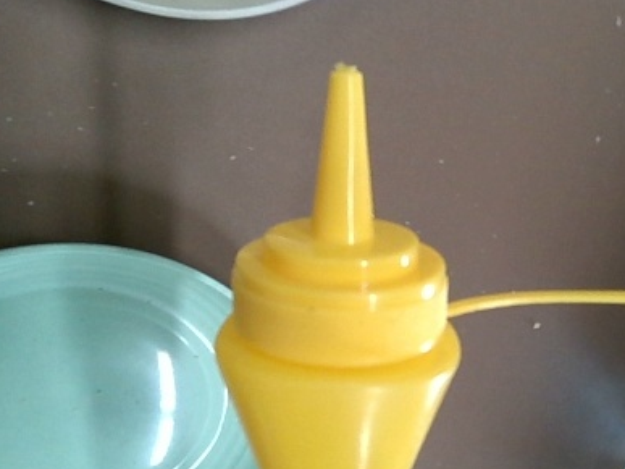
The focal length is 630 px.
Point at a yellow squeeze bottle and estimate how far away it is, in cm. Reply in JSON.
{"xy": [338, 342], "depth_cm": 10.2}
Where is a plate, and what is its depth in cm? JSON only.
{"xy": [54, 442], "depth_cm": 29.2}
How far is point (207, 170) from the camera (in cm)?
26.7
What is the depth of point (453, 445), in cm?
42.0
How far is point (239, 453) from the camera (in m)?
0.33
